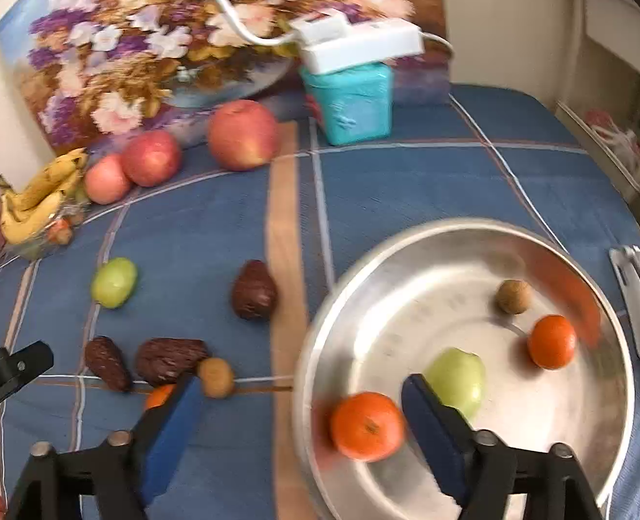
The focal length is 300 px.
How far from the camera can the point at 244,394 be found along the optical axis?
17.8cm

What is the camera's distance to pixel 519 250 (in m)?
0.181

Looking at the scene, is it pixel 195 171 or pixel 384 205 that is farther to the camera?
pixel 195 171

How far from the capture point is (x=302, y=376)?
15.0 cm

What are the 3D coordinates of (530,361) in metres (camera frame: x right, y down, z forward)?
(0.147, 0.063, 0.159)

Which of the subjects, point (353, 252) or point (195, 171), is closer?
point (353, 252)

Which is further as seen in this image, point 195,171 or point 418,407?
point 195,171

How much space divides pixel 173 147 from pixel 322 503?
0.371 meters

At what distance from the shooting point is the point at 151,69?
274 mm

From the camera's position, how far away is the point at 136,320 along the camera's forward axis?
0.222 metres

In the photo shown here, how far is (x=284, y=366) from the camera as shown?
0.185 metres

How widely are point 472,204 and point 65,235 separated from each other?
48.4 cm

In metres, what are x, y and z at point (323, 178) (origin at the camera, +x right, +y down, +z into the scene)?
(0.004, -0.076, 0.270)

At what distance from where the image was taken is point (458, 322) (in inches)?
7.25

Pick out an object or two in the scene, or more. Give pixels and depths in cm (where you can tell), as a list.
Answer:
- metal bowl [472, 229]: 18.7 cm
- orange [160, 395]
- small brown fruit [513, 296]: 17.2 cm
- stand [639, 304]
- green fruit [457, 382]: 13.2 cm

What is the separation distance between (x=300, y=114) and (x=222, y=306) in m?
0.264

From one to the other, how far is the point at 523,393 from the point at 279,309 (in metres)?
0.182

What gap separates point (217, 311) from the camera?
0.214m
